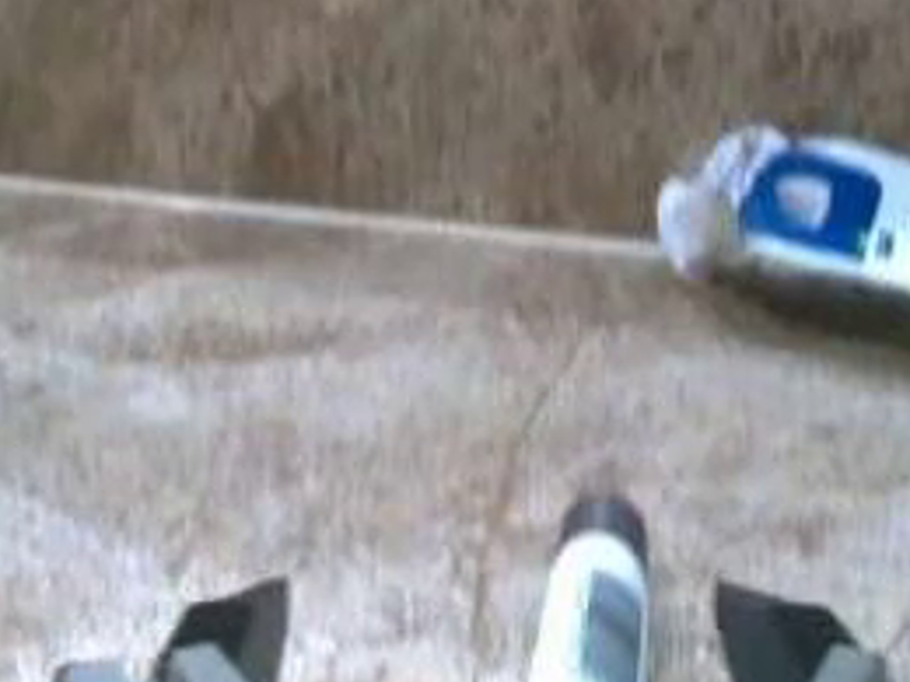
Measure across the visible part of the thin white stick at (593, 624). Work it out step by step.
Actual size ≈ 2.2 cm
Edge pixels: (540, 624), (649, 624)
Size in the image = 649 - 540 = 109 px
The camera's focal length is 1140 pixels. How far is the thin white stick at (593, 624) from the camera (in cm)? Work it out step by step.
Depth = focal length · actual size / size in the image = 1140 · 2.2 / 109 = 23.0 cm
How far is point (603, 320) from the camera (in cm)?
37.1
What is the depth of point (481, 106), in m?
0.415
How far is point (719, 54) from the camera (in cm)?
38.2
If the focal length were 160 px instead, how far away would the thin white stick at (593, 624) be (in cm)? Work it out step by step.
Depth = focal length · actual size / size in the image = 160 · 2.2 / 109 = 3.2 cm
